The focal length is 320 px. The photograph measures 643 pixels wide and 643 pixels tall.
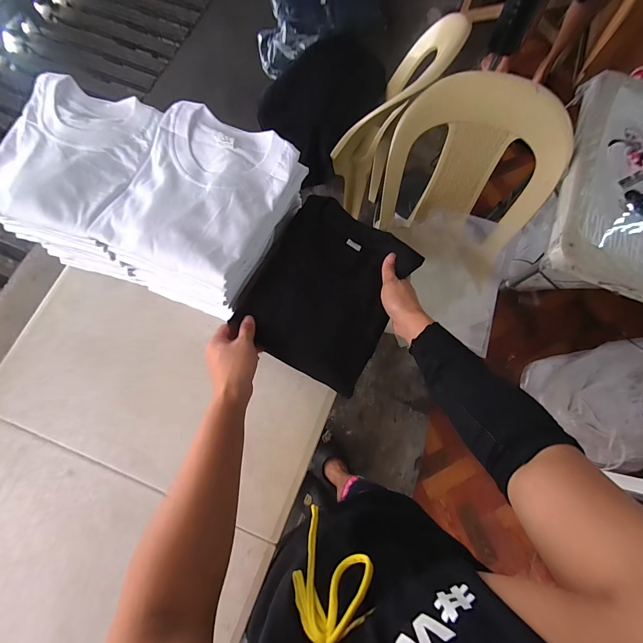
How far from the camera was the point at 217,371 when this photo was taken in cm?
42.6

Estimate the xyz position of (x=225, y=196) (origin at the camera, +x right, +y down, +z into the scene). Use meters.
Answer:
(-0.138, -0.179, 0.458)

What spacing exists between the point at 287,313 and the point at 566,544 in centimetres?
40.2

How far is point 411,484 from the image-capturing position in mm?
1281

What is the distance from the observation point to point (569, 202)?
750 mm

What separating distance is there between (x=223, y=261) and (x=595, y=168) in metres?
0.903

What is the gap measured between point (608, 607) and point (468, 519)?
49.19 inches

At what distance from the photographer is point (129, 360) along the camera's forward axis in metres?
0.613

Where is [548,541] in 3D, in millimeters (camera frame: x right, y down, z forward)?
(180, 174, 253)

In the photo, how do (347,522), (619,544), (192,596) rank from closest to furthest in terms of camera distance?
1. (619,544)
2. (192,596)
3. (347,522)

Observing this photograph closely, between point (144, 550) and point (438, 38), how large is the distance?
4.236 ft

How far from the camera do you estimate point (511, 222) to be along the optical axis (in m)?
0.947

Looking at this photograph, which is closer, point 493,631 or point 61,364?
point 493,631

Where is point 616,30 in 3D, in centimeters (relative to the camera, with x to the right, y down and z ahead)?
(153.3, -151.1, 166.2)

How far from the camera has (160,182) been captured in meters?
0.458

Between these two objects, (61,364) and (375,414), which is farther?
(375,414)

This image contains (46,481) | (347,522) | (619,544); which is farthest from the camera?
(46,481)

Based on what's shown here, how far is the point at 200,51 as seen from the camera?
5.970ft

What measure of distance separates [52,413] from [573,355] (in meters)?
1.548

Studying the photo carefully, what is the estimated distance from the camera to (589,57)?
72.76 inches

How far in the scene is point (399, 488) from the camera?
1.282 metres

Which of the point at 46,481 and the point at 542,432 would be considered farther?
the point at 46,481

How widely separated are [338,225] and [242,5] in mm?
2199
